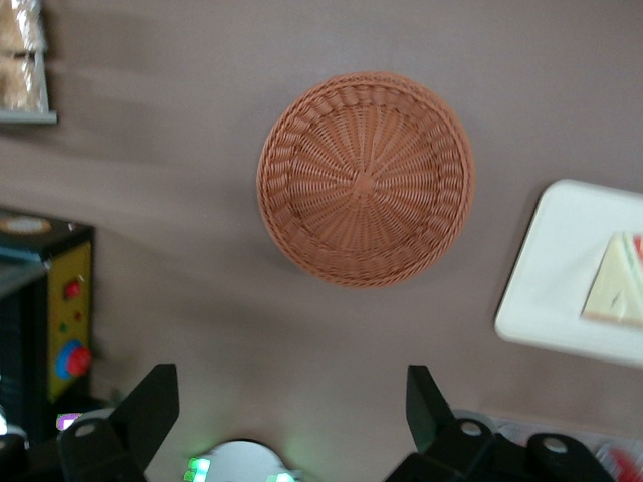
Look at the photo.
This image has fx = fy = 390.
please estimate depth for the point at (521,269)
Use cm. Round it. 61
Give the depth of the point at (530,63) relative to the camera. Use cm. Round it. 53
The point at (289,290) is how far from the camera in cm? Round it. 64
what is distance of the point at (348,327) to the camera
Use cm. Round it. 65
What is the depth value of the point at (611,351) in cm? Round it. 65
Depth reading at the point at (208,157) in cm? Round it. 57
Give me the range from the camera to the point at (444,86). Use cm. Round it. 54
